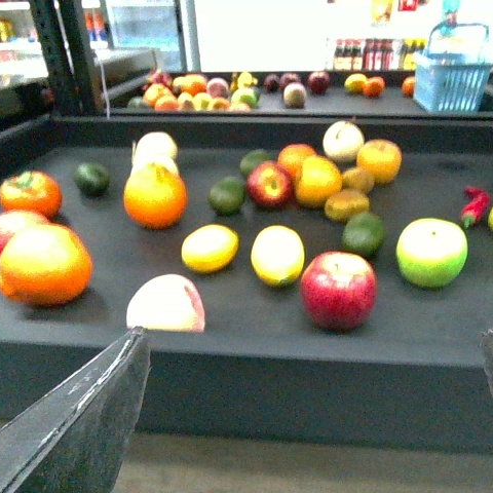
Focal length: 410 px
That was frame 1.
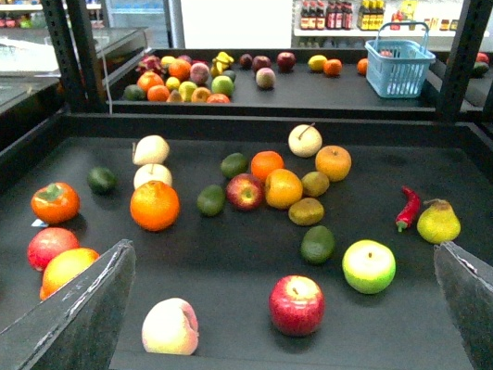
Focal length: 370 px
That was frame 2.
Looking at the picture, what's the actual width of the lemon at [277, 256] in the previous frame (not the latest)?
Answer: About 2.7 inches
